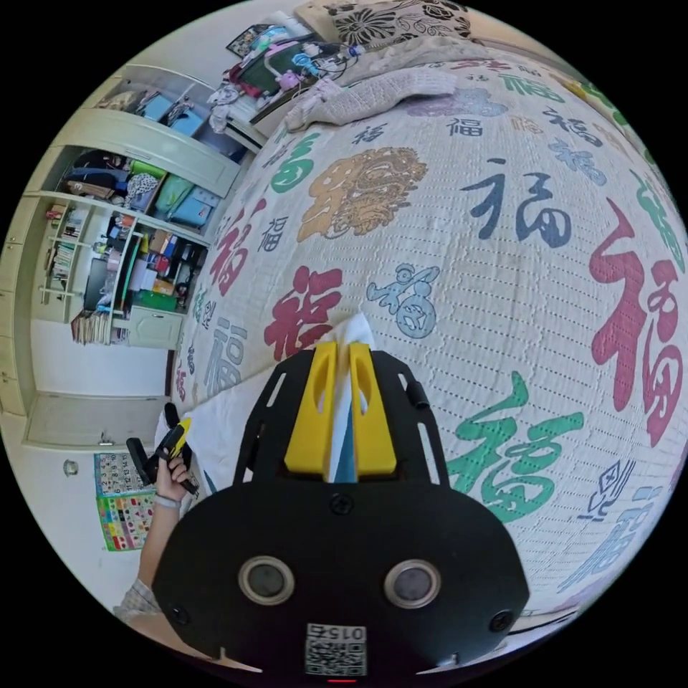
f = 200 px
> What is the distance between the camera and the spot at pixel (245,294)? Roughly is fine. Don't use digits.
Twenty-nine centimetres.
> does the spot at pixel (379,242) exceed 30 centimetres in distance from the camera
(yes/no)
No.
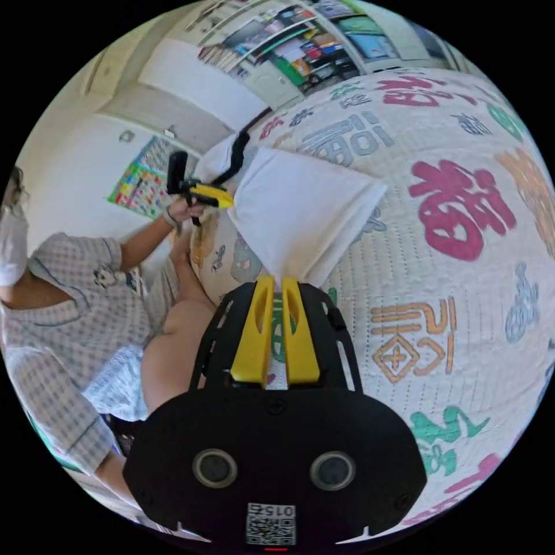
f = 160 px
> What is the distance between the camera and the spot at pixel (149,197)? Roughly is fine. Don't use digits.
One hundred eleven centimetres.
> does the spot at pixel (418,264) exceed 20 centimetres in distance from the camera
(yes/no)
No.
